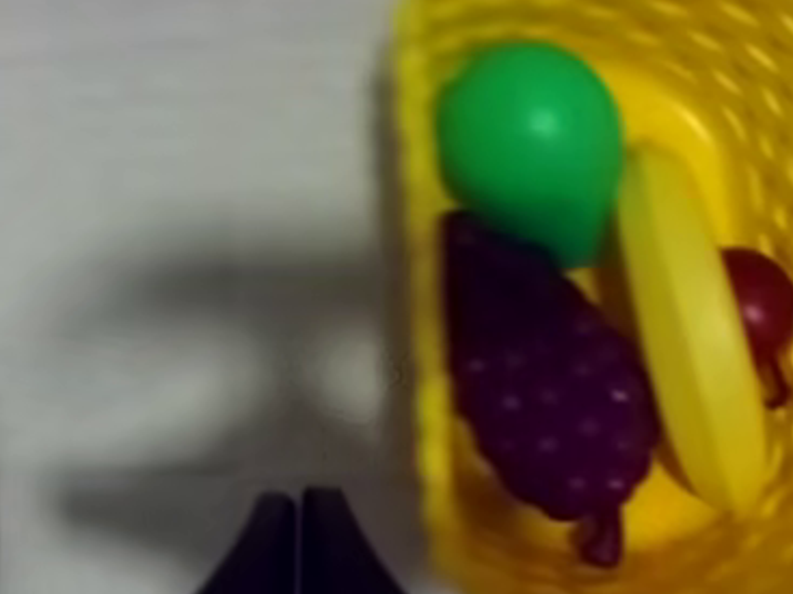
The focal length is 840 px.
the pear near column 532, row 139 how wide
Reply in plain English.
I'd estimate 6.7 cm.

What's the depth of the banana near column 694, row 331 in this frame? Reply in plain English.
Depth: 25.3 cm.

